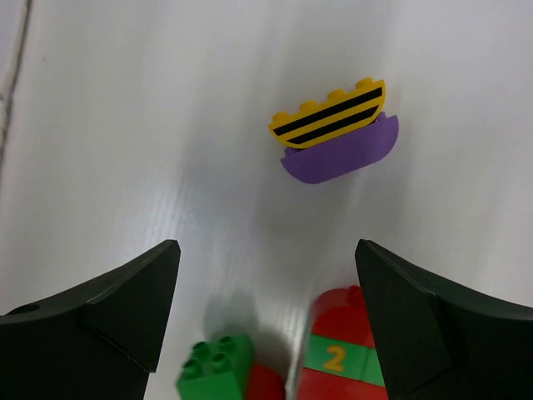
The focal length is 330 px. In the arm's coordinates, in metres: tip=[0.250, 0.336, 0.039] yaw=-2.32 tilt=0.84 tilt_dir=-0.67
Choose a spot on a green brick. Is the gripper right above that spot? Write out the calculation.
Green brick: at (216, 367)
Where the gripper would land: (275, 236)
Gap right in the image ≈ -0.028 m
Gap up in the image ≈ -0.061 m
Image right, in the arm's axes = (cos(yaw), sin(yaw)) = (cos(-2.32), sin(-2.32)) = (-0.681, -0.732)
Image up, in the arm's axes = (-sin(yaw), cos(yaw)) = (0.732, -0.681)
Move = gap right × image right + gap up × image up = -0.028 × (-0.681, -0.732) + (-0.061) × (0.732, -0.681) = (-0.026, 0.062) m
Goal = tip + move = (0.250, 0.336) + (-0.026, 0.062) = (0.224, 0.398) m
Length of the move = √((-0.026)² + 0.062²) = 0.067 m
Lined up (within 0.02 m)? 0.067 ≥ 0.02, so no
